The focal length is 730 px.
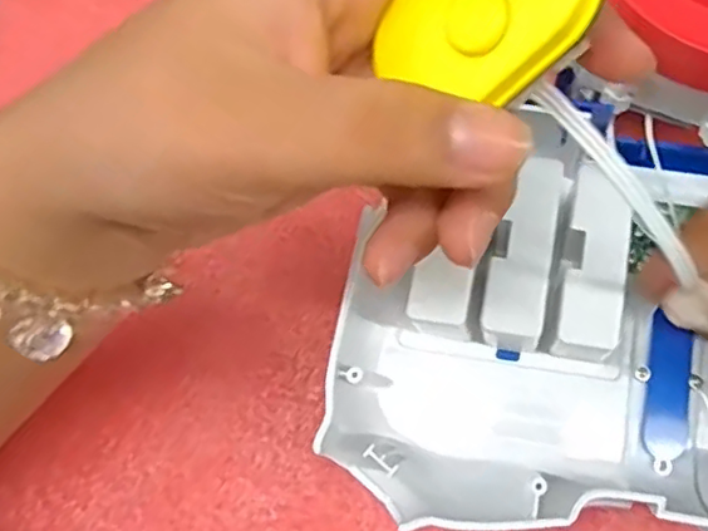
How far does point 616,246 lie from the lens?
0.221 m

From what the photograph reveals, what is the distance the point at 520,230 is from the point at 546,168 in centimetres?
2.2

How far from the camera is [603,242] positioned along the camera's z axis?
22.2 centimetres

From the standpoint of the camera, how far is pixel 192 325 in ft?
1.035

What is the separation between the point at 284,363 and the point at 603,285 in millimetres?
135

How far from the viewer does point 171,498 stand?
0.298 metres

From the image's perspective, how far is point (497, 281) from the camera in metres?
0.227

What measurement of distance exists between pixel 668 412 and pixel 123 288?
0.588 feet

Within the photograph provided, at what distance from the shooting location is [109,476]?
306 millimetres

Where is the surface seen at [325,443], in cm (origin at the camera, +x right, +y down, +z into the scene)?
(-0.7, 5.5, 24.4)

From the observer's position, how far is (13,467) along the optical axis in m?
0.311

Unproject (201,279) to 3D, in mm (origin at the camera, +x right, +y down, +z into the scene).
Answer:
(-60, 4, 317)

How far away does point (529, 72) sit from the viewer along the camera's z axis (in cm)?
13.2

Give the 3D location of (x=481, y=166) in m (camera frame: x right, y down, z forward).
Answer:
(0.024, -0.018, 0.131)

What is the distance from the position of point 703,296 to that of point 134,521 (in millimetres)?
220

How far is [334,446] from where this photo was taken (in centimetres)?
24.7

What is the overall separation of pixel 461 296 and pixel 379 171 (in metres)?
0.107
